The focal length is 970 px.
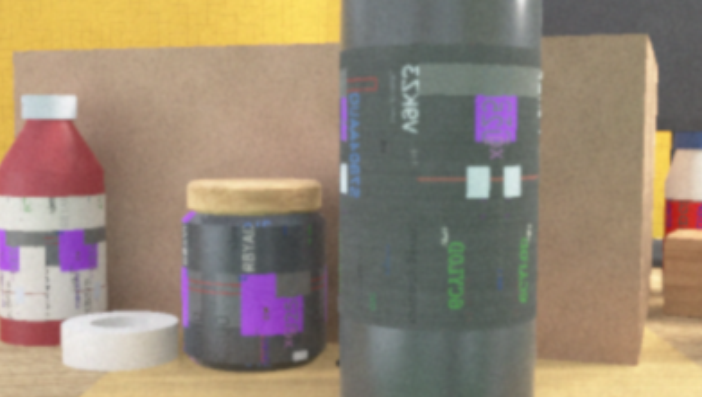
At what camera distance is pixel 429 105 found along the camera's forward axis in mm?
388

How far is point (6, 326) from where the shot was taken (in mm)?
553

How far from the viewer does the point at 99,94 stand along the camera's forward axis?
1.944 feet

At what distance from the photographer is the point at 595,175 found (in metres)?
0.503

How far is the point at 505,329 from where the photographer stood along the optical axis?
401mm

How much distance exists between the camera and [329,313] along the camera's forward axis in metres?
0.554

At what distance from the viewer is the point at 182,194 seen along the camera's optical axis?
579 mm

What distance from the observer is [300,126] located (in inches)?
21.76

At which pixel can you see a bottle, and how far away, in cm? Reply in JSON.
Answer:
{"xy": [49, 227], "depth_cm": 54.3}

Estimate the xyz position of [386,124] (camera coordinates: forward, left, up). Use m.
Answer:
(0.395, -0.015, 0.030)
